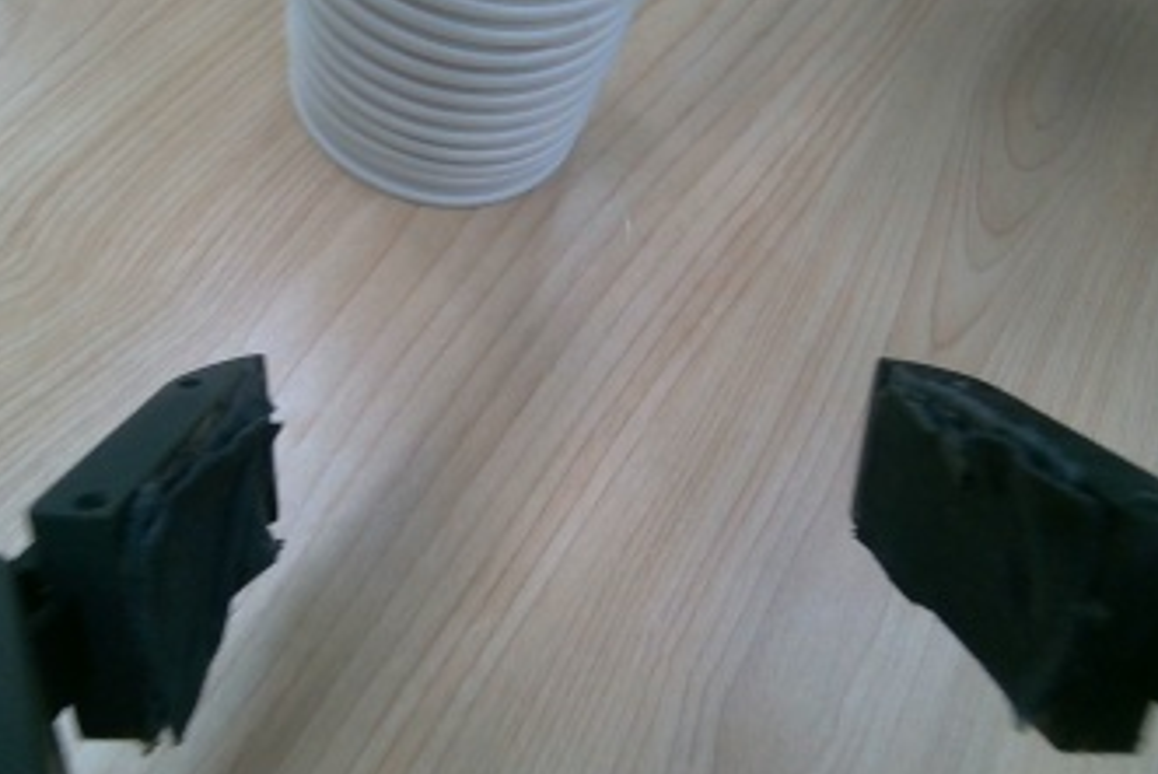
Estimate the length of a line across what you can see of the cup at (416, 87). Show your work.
Physical size ~ 6.7 cm
Edge pixels: (292, 87), (599, 87)
Apparent size = 599 - 292 = 307 px
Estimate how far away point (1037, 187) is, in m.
0.218
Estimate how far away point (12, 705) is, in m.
0.052
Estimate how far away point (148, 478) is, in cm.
6.9
